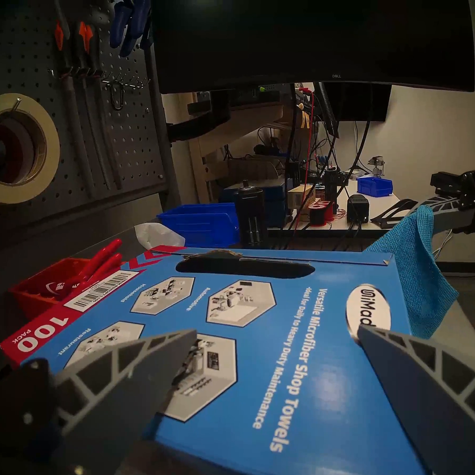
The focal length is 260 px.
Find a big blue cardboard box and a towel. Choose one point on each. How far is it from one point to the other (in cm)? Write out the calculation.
Big blue cardboard box: pixel (280, 418), depth ≈ 8.3 cm
Towel: pixel (429, 294), depth ≈ 27.2 cm
Difference across the image ≈ 16.8 cm
Depth difference = 27.2 - 8.3 = 18.9 cm
Distance = sqrt(difference across the image^2 + depth difference^2) = sqrt(16.8^2 + 18.9^2) = 25.3 cm
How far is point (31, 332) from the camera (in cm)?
13.7
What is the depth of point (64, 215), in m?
0.370
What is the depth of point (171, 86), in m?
0.393
